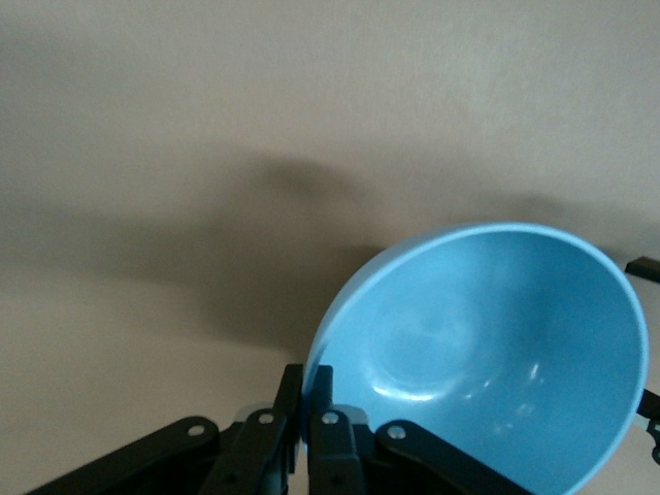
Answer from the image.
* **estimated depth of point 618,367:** 14.9 centimetres
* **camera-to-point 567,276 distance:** 15.4 centimetres
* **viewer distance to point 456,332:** 18.4 centimetres
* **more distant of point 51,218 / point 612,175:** point 612,175
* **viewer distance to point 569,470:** 15.5 centimetres
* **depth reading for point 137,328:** 27.4 centimetres
